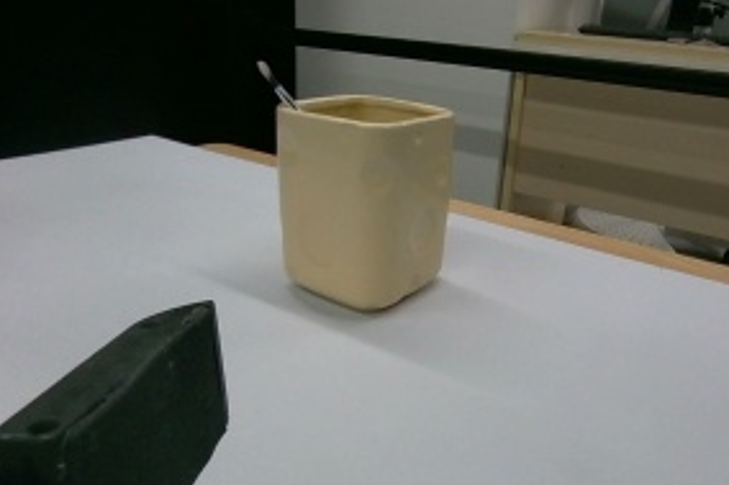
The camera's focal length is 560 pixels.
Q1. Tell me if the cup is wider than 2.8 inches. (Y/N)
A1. Y

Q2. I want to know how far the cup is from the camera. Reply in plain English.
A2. The estimated depth of the cup from the camera is 10.8 inches.

